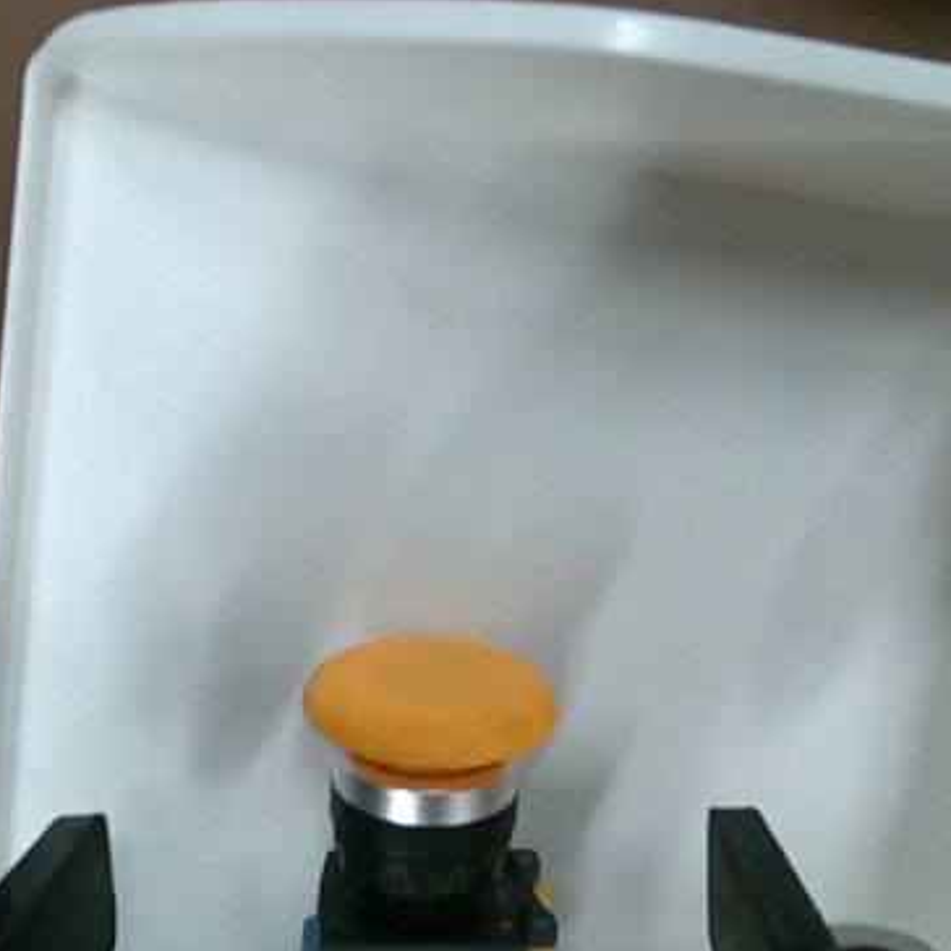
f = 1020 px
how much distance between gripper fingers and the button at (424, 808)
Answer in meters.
The fingertips are 0.023 m from the button at (424, 808).
